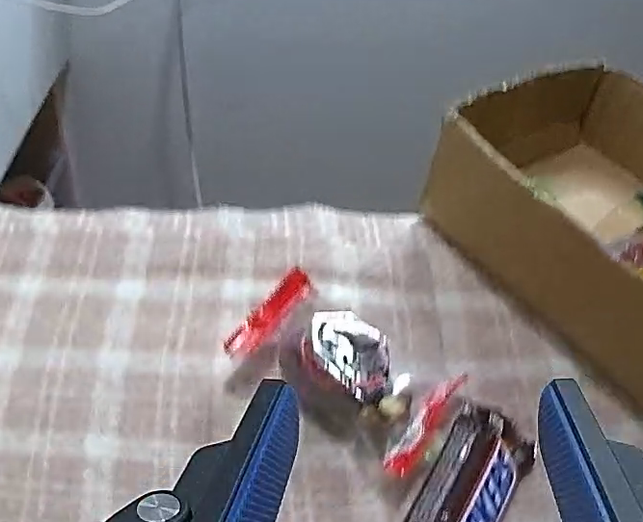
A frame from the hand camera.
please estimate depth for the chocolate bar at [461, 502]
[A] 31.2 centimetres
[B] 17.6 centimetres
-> [B]
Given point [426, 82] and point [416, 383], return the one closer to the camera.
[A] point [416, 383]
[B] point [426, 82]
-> [A]
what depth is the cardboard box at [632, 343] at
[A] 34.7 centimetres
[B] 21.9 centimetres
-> [B]
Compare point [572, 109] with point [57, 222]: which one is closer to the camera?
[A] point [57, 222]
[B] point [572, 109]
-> [A]
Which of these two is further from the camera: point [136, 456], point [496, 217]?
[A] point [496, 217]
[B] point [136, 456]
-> [A]
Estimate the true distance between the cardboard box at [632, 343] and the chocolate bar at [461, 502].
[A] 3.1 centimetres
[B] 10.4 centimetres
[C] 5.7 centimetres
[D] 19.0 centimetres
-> [B]
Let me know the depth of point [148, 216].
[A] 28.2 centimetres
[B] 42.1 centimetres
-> [A]
